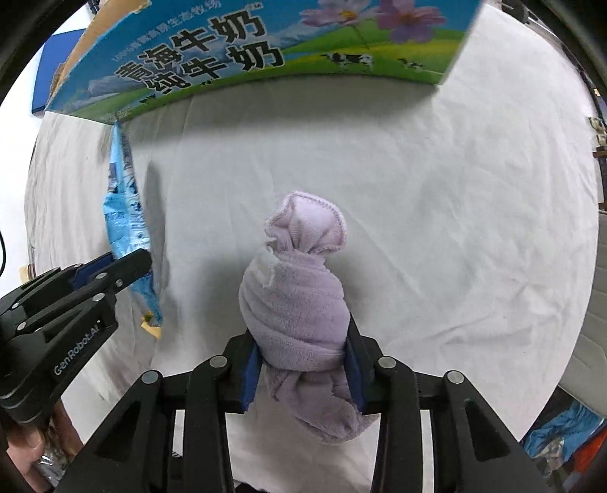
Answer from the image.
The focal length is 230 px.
### How far is it from the spot at pixel (312, 77) over to the spot at pixel (266, 336)?
a: 198 millimeters b: 311 millimeters c: 489 millimeters
a

### Calculate the distance from the spot at pixel (466, 99) to the spot at pixel (254, 162).
a: 401 millimeters b: 198 millimeters
b

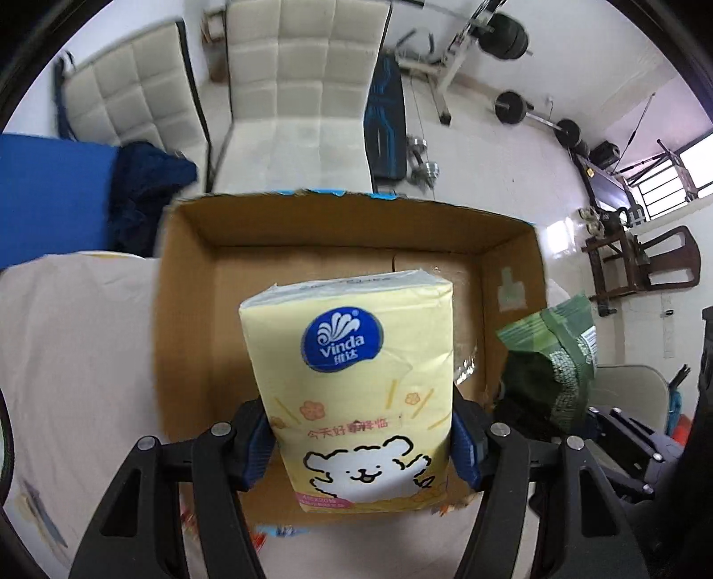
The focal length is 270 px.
### How far is it from the open cardboard box at (356, 222) over to the yellow Vinda tissue pack at (356, 378)?
a: 106 millimeters b: 160 millimeters
b

### Calculate the distance from the spot at pixel (371, 347) to the spot at pixel (488, 461).
a: 52 millimeters b: 13 millimeters c: 26 millimeters
a

